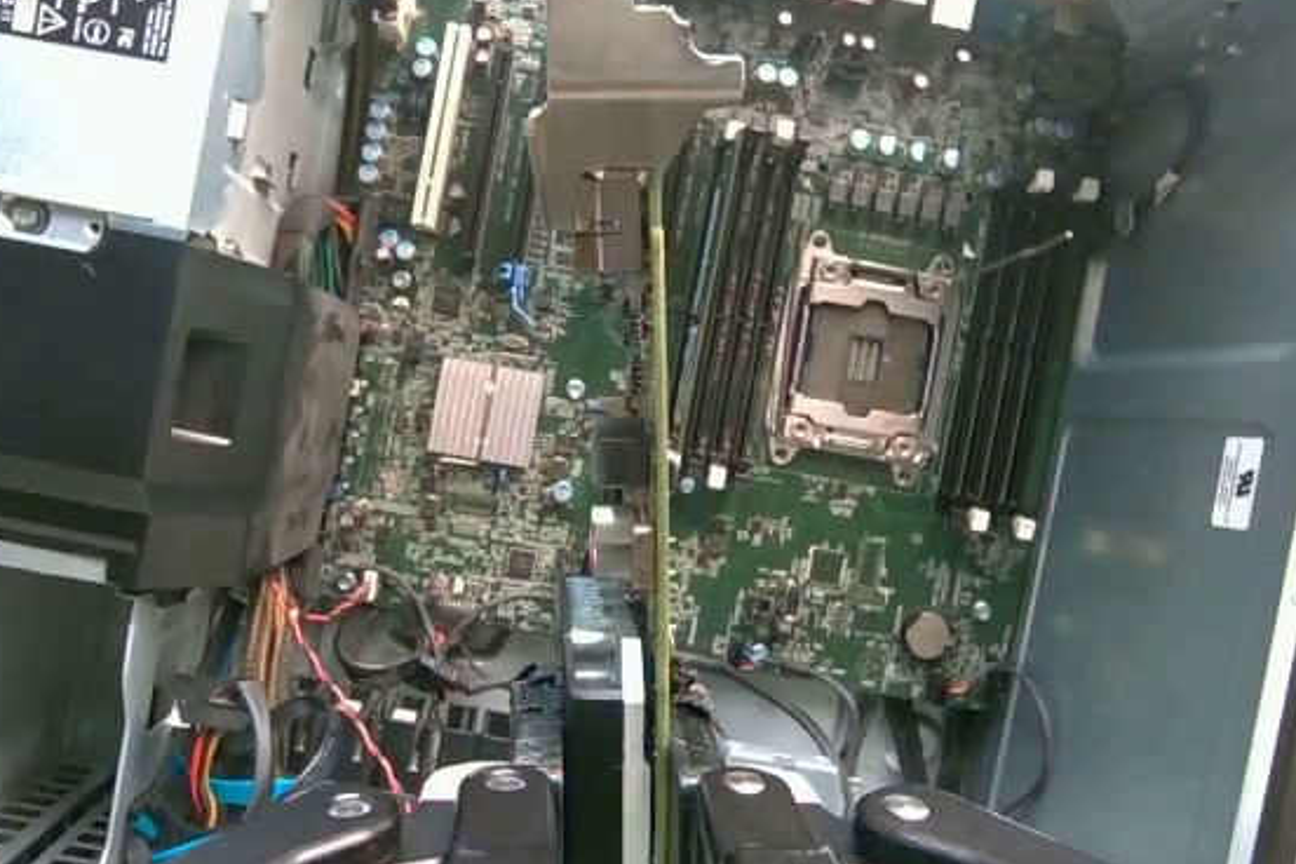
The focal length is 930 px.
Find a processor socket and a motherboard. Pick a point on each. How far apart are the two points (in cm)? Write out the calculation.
Processor socket: pixel (865, 329), depth ≈ 40.2 cm
Motherboard: pixel (881, 224), depth ≈ 40.3 cm
Offset in the image plane ≈ 4.7 cm
Depth offset = 40.3 - 40.2 = 0.1 cm
Straight-line distance = √(offset in the image plane² + depth offset²) = √(4.7² + 0.1²) = 4.7 cm
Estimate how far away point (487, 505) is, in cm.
40.1
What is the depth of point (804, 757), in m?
0.332
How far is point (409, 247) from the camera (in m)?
0.391
